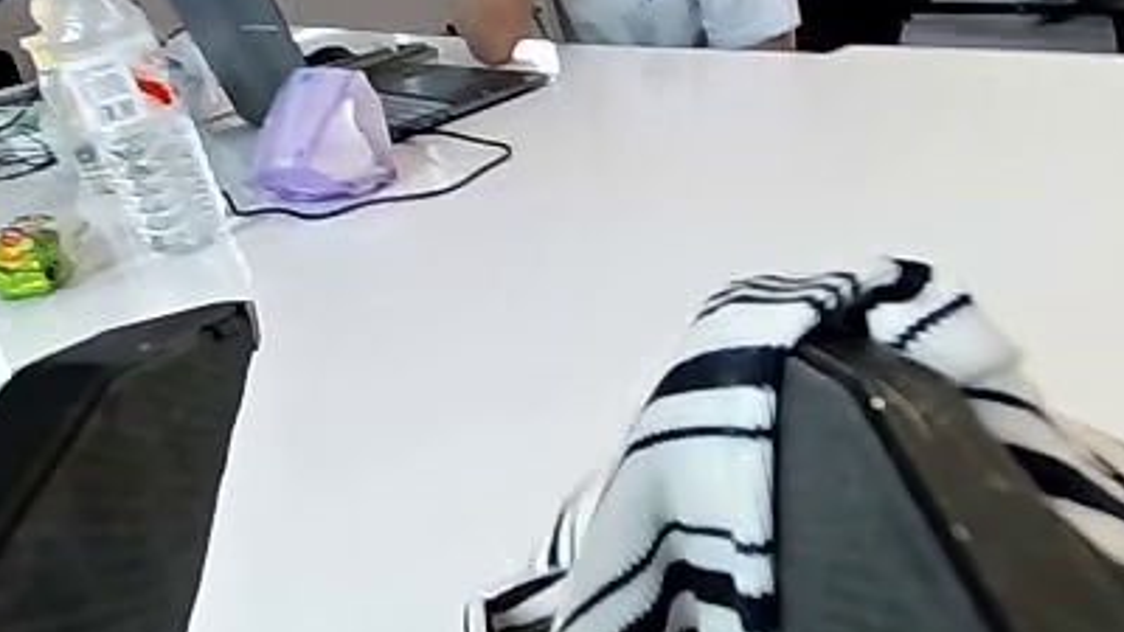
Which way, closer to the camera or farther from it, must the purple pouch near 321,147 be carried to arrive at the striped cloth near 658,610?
closer
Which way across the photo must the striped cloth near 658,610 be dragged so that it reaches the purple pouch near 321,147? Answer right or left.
left
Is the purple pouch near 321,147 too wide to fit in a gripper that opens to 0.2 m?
no
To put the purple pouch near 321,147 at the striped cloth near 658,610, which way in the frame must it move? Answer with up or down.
down
